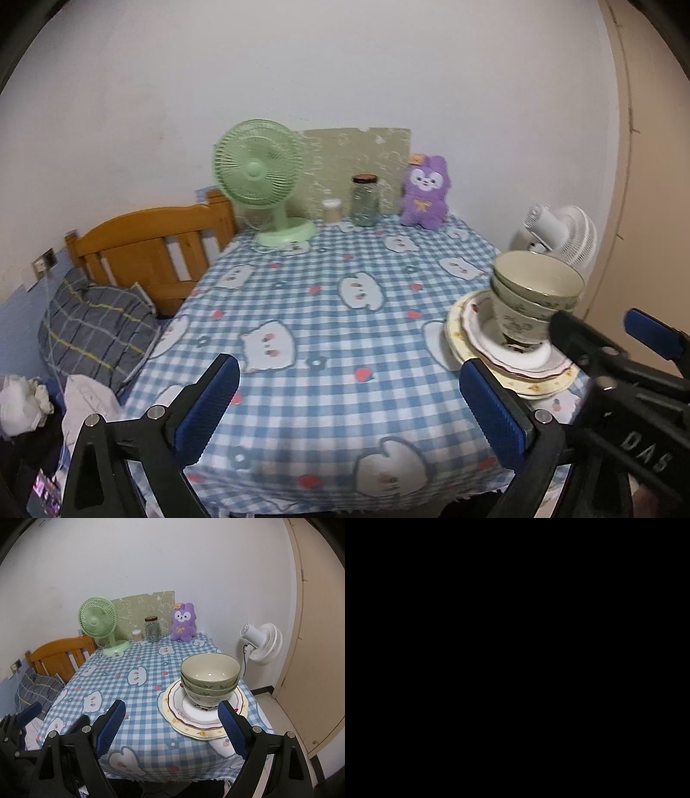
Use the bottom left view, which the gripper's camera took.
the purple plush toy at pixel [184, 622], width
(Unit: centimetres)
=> About 12.6 cm.
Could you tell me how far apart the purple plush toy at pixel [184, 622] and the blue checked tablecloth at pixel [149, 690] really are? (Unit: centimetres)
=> About 43.4 cm.
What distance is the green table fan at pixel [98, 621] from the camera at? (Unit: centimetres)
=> About 52.4 cm.
